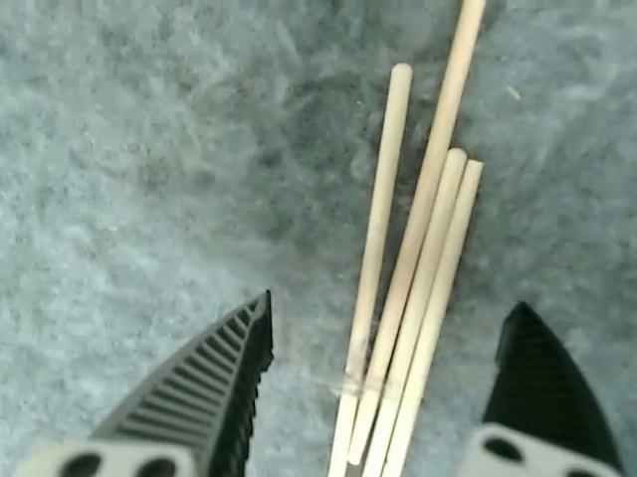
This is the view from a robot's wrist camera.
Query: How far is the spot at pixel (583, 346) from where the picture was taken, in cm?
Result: 13.6 centimetres
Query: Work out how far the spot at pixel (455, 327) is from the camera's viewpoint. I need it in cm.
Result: 14.0 centimetres
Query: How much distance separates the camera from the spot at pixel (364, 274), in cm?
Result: 13.6 centimetres
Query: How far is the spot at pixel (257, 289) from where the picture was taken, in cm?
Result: 14.4 centimetres
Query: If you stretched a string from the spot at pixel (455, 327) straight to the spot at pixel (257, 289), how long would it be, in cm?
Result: 6.3 centimetres
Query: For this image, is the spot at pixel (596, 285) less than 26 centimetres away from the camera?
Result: yes
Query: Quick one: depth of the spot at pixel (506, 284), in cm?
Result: 13.4 centimetres
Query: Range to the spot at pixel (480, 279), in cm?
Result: 13.4 centimetres
